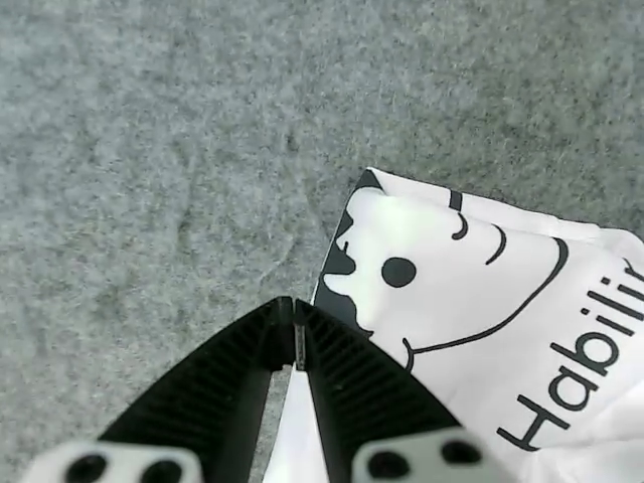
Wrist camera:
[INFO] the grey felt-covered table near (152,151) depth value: 0.16 m.
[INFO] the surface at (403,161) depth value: 0.16 m.
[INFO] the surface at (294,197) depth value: 0.16 m.
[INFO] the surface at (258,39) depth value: 0.15 m.
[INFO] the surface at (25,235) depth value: 0.16 m.
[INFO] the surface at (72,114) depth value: 0.15 m.
